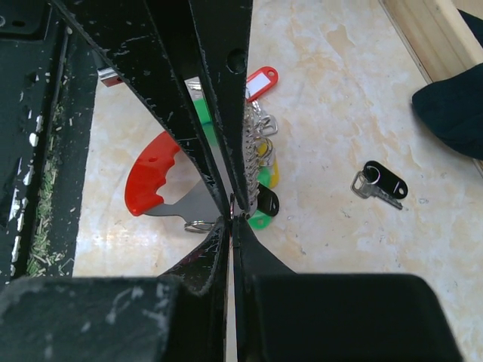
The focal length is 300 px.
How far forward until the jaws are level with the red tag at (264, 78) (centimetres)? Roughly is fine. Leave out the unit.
18

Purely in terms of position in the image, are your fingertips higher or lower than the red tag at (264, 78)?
lower

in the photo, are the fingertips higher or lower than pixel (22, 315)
higher

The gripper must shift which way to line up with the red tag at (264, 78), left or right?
right

